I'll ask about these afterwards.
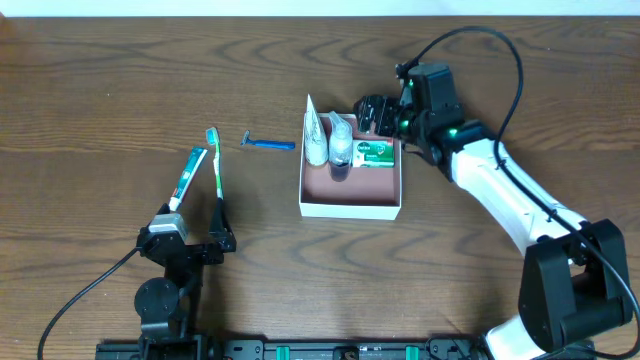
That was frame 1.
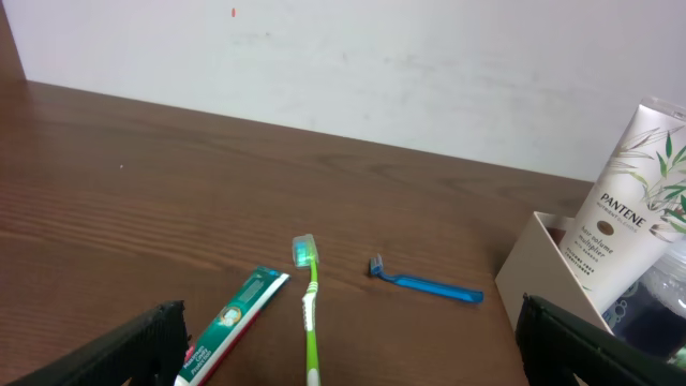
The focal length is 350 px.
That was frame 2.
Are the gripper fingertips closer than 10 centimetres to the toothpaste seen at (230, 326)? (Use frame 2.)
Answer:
No
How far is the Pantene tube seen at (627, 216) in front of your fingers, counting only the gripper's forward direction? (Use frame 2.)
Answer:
The forward distance from the fingertips along the gripper's pointing direction to the Pantene tube seen at (627, 216) is 12.8 centimetres.
